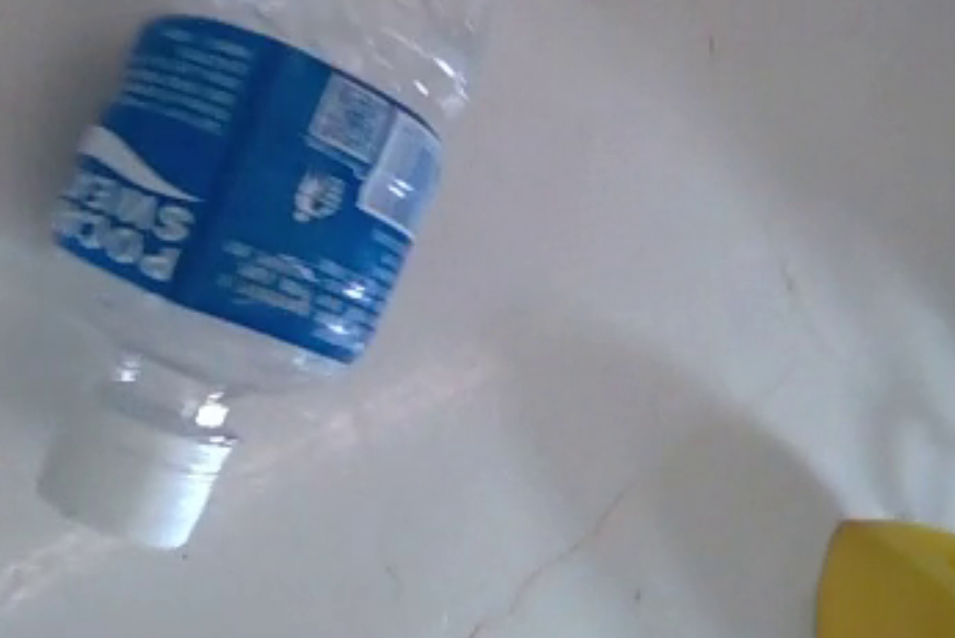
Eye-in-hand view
**Question:** If you rotated this photo by 180 degrees, would the white cap @ (131, 470) be the lower of the two, compared with the Pocari bottle @ (241, 205)?
**Answer:** No.

**Question:** Is the white cap @ (131, 470) closer to the left or right edge of the photo?
**Answer:** Left.

